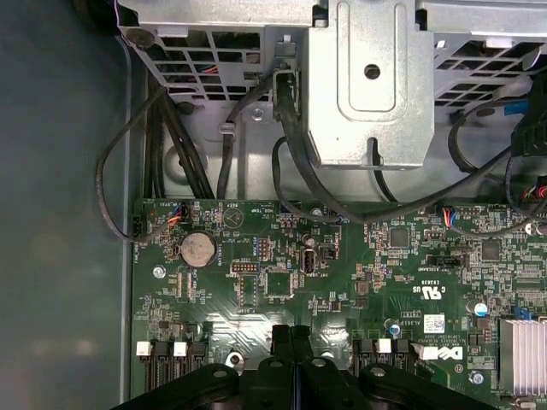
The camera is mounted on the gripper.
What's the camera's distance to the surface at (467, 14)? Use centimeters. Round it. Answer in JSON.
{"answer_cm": 13}
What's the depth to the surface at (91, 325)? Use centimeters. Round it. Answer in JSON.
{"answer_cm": 16}
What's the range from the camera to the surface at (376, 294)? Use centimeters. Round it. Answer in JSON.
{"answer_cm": 21}
